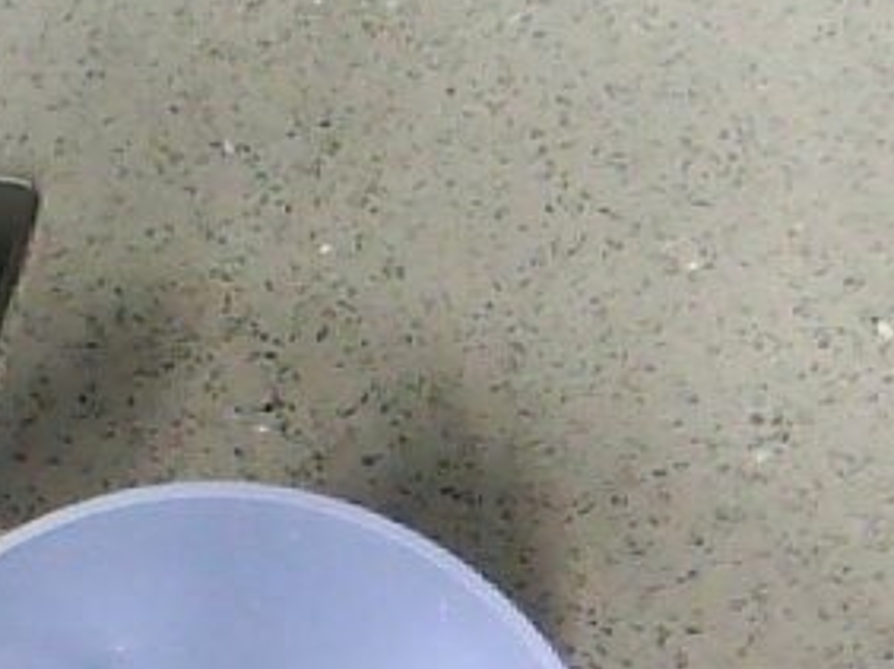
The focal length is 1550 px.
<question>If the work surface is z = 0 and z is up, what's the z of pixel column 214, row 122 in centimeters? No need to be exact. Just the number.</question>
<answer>0</answer>
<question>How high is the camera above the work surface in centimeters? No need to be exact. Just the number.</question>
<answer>33</answer>
